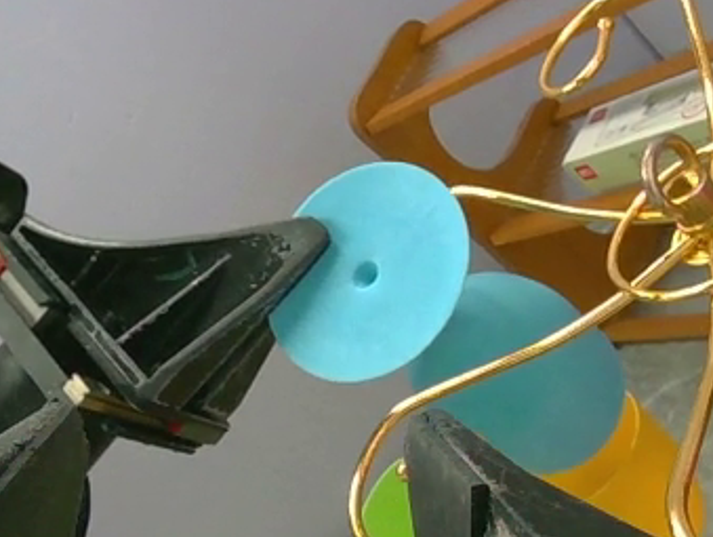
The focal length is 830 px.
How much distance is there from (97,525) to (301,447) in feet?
0.68

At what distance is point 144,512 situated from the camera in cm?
74.1

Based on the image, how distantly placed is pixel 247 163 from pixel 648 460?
0.47m

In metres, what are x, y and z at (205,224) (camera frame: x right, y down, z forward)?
(-0.140, -0.040, 0.758)

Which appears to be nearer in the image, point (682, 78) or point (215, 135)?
point (682, 78)

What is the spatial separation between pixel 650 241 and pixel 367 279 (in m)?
0.53

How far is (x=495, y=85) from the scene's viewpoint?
883 mm

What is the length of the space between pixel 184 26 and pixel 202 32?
0.059 feet

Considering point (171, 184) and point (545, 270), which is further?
point (171, 184)

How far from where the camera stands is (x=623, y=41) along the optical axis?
95.0 centimetres

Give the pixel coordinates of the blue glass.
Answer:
(377, 272)

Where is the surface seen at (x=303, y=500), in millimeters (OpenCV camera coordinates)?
(-53, 230, 807)

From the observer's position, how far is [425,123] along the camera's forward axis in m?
0.62

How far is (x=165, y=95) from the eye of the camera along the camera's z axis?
2.424ft

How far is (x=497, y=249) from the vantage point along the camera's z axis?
0.66 meters

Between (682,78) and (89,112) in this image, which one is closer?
(682,78)

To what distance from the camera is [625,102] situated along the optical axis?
0.57 metres

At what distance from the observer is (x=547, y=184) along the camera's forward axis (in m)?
0.68
